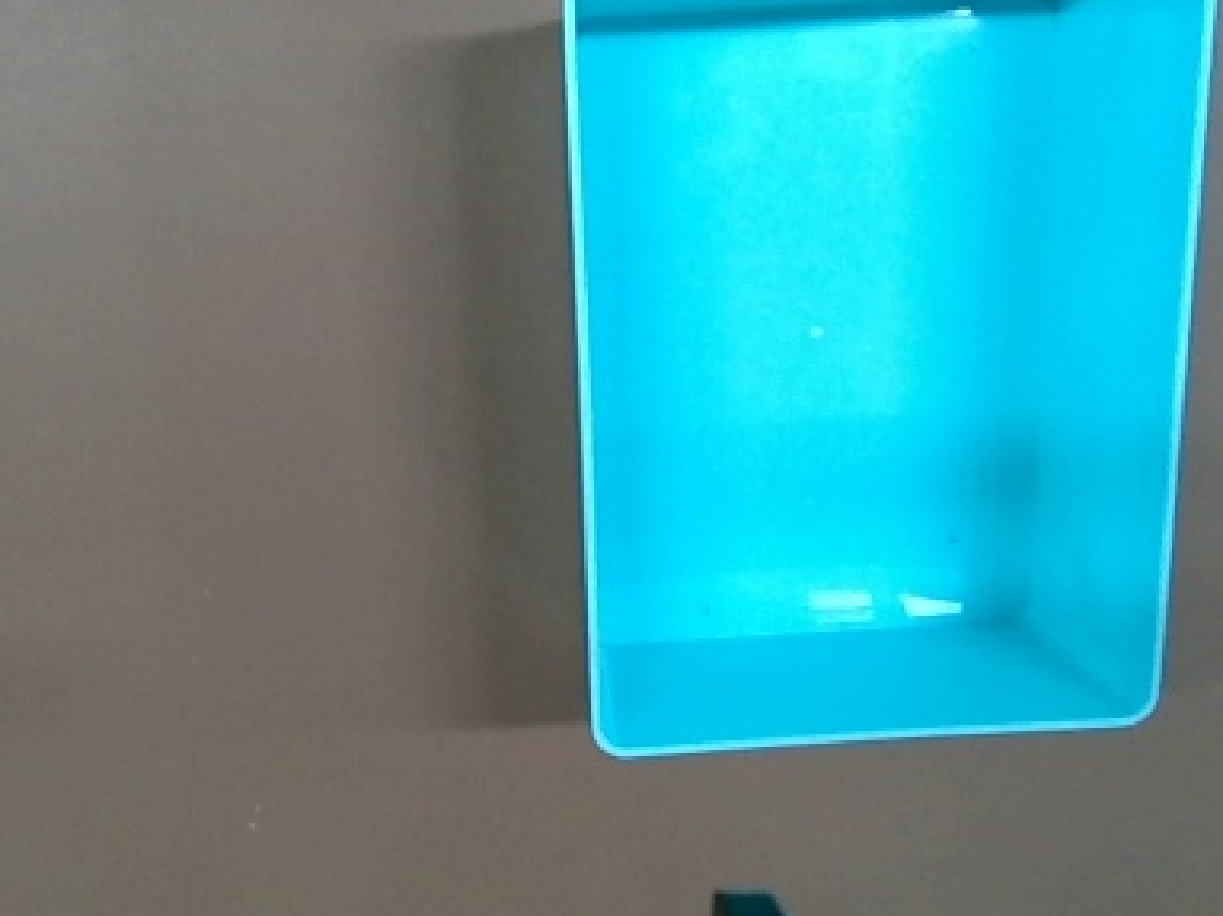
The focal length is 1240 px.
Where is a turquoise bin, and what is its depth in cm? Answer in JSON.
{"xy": [886, 177], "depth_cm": 56.8}
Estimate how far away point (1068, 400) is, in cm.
56.8
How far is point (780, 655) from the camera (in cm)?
60.3
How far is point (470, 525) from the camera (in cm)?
60.6
